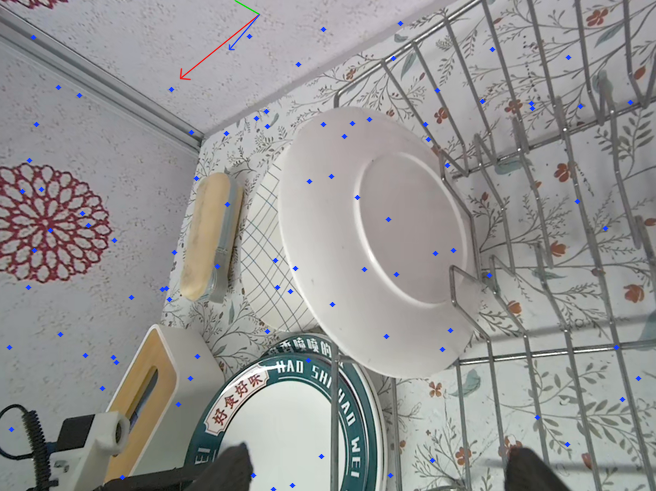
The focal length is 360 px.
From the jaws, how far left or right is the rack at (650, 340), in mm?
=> 170 millimetres right
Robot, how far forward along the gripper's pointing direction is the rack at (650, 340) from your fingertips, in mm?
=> about 116 millimetres
